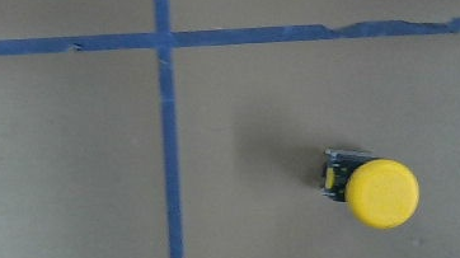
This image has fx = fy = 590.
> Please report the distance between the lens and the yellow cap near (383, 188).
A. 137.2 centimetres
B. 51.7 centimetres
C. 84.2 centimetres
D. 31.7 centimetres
D
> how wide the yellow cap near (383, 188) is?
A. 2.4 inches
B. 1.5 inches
B
